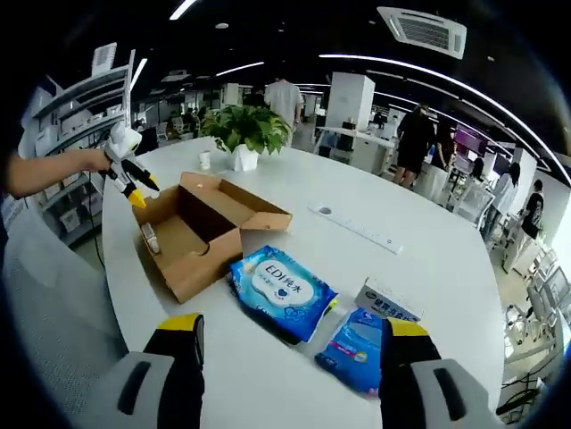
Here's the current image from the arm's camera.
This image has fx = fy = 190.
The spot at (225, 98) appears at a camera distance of 4.94 m.
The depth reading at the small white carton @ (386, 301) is 0.26 m.
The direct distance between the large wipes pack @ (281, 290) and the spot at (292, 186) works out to 0.49 m.
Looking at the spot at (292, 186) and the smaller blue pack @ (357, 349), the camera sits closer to the smaller blue pack @ (357, 349).
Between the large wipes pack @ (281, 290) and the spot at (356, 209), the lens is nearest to the large wipes pack @ (281, 290).
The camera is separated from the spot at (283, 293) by 0.28 m.
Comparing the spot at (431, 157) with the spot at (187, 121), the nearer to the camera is the spot at (431, 157).
